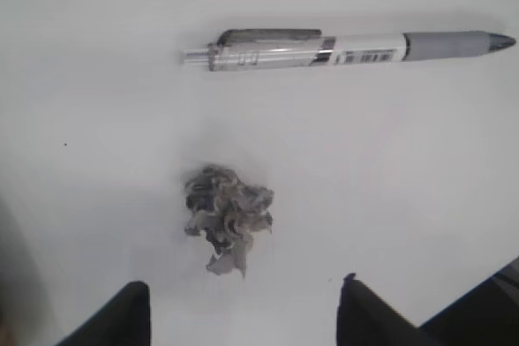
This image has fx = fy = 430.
Distance and direction, both horizontal and vertical, from the gripper's aim to the grey pen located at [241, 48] in millimeters? Answer: It needs 1mm to the left and 66mm up.
Report the distance the grey pen lies ahead of the fingertips along the gripper's heading. (in millimeters) Answer: Approx. 83mm.
